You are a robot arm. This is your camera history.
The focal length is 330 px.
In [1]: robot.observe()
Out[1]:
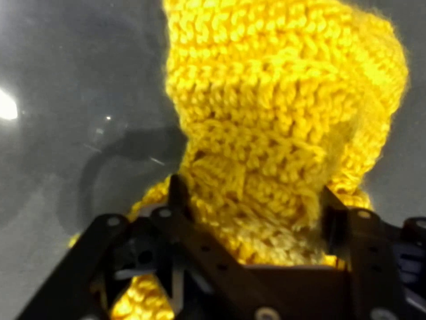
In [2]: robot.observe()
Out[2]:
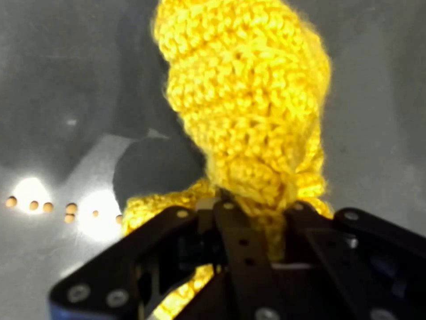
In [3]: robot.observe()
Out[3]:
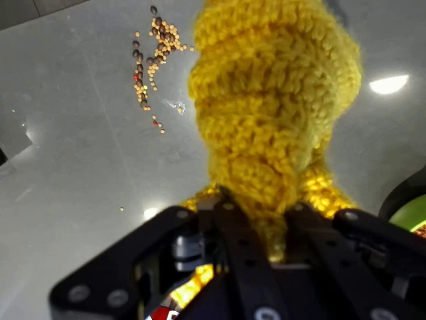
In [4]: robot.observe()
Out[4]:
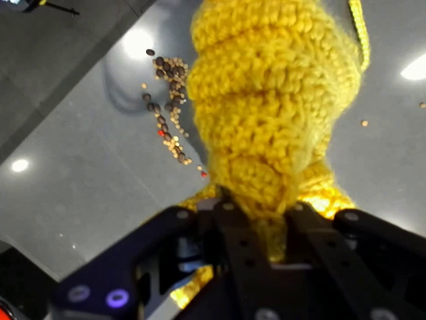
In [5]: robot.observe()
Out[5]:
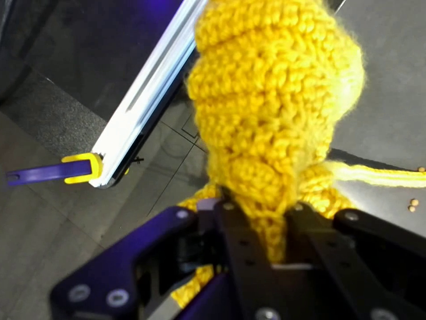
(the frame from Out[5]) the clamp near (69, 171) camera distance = 30.5cm.
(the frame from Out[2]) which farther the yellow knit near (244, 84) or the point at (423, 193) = The point at (423, 193).
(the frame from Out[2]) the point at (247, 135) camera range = 13.0cm.
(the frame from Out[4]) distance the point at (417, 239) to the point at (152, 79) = 32.2cm.
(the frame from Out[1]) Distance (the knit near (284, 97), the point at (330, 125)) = 2.2cm.
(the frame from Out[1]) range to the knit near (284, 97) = 12.7cm.
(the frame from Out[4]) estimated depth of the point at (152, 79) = 37.9cm.
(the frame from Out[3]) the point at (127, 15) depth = 42.4cm.
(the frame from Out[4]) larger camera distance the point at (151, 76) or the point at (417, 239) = The point at (151, 76).
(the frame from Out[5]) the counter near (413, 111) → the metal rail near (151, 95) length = 24.5cm.
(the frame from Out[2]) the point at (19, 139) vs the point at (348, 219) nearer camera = The point at (348, 219).
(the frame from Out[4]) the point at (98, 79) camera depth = 38.5cm.
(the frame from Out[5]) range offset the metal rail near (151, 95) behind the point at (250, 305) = 24.5cm.
